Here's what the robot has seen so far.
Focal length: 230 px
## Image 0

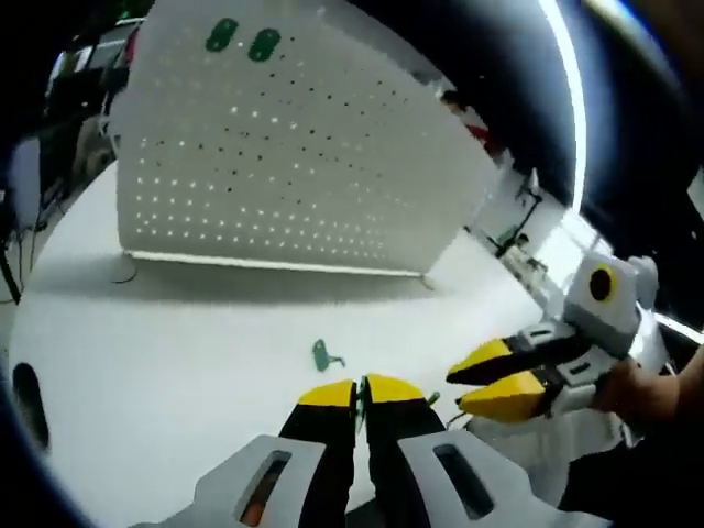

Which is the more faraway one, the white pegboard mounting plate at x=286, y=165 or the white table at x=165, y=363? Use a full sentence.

As for the white pegboard mounting plate at x=286, y=165 and the white table at x=165, y=363, the farther away is the white pegboard mounting plate.

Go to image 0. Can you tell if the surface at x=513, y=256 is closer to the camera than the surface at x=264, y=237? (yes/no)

no

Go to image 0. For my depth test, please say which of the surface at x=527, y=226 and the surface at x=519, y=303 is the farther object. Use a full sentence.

Between the surface at x=519, y=303 and the surface at x=527, y=226, the one that lies farther from the camera is the surface at x=527, y=226.

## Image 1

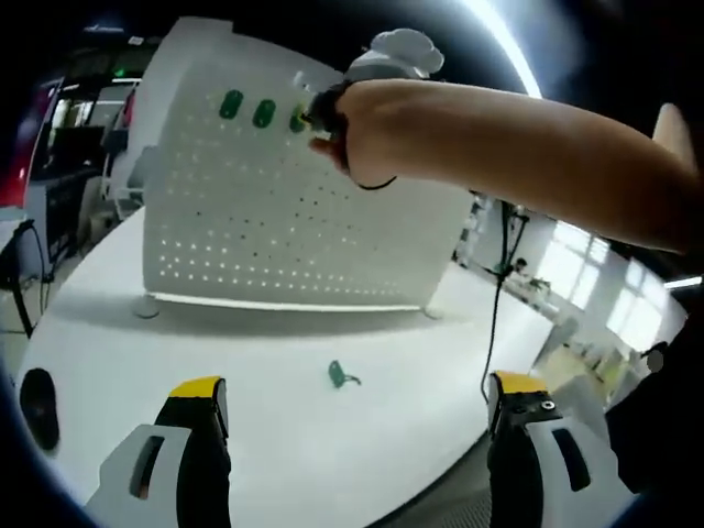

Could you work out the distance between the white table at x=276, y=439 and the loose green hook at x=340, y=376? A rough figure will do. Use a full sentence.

As the crow flies, the white table at x=276, y=439 to the loose green hook at x=340, y=376 is 13 cm.

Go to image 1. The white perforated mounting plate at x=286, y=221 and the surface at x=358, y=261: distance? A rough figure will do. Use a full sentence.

In the real scene, the white perforated mounting plate at x=286, y=221 and the surface at x=358, y=261 are separated by 17 cm, point to point.

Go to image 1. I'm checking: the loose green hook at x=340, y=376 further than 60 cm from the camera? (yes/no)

no

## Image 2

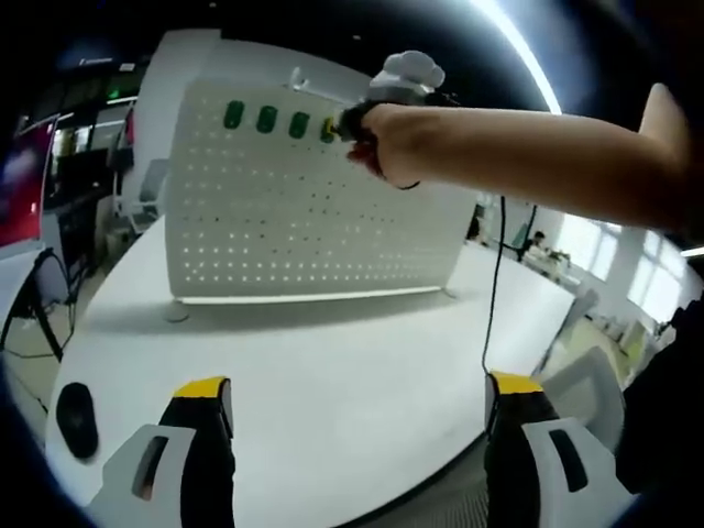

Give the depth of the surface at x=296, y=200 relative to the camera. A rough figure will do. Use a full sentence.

The surface at x=296, y=200 has a depth from the camera of 36 cm.

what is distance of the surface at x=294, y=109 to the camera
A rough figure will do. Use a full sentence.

Measured from the camera, the surface at x=294, y=109 is 29 cm away.

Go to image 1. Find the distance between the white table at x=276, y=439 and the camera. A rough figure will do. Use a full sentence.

The white table at x=276, y=439 lies at roughly 19 cm from the camera.

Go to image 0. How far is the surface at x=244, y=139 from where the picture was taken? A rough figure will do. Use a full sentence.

The distance from the camera to the surface at x=244, y=139 is 22 cm.

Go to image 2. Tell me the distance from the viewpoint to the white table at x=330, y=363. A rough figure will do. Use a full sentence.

From the lens, the white table at x=330, y=363 is about 32 cm away.

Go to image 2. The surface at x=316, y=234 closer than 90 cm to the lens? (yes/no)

yes

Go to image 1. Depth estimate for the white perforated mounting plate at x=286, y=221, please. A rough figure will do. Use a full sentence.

As far as I can tell, the white perforated mounting plate at x=286, y=221 is 36 cm from the camera.

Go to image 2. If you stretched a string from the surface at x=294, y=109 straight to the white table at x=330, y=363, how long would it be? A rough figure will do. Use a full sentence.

A straight line from the surface at x=294, y=109 to the white table at x=330, y=363 would be 39 cm long.

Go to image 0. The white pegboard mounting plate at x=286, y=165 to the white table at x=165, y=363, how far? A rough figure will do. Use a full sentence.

The estimated distance from the white table at x=165, y=363 to the white pegboard mounting plate at x=286, y=165 is 28 cm.

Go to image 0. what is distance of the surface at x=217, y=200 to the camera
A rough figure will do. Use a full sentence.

The depth of the surface at x=217, y=200 is 26 cm.

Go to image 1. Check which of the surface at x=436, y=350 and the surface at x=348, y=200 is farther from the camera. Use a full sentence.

Of the surface at x=436, y=350 and the surface at x=348, y=200, the one with the larger depth is the surface at x=436, y=350.

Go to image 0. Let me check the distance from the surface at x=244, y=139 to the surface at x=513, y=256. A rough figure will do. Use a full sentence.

The estimated distance from the surface at x=513, y=256 to the surface at x=244, y=139 is 377 cm.

